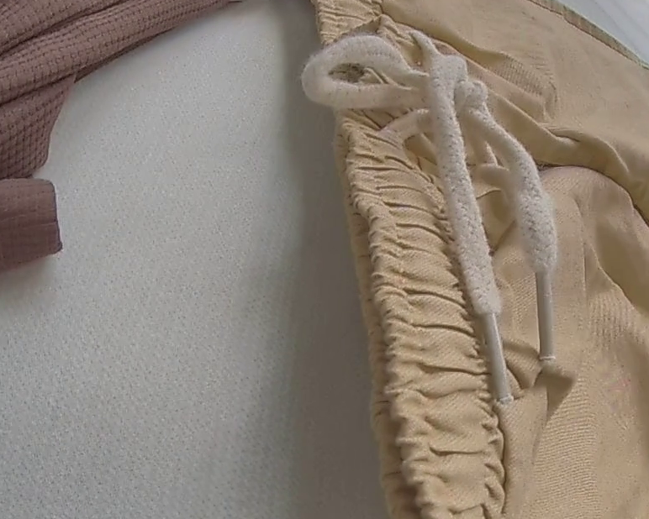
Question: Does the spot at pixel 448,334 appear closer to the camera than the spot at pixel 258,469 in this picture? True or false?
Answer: True.

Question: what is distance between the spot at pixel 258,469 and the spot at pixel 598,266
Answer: 19.7 cm.

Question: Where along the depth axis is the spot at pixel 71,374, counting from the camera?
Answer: 11.1 cm.

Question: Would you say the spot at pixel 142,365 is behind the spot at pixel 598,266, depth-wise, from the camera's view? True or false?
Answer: False.

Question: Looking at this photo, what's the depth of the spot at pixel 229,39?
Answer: 18.3 cm.

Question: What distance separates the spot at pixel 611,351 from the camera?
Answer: 18.8 cm.

